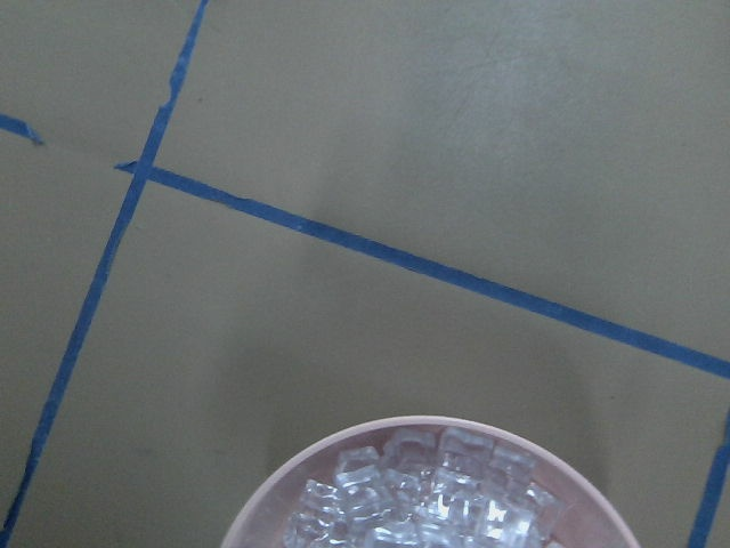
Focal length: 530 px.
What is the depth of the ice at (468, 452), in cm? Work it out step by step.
Physical size ≈ 2.6 cm
Opposite edges: (440, 444), (488, 459)
Apparent size = √((488 − 440)² + (459 − 444)²) = 50 px
Depth = focal length × physical size / apparent size = 530 × 2.6 / 50 = 27.6 cm
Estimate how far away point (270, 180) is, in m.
0.348
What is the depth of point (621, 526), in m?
0.226
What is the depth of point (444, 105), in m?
0.344
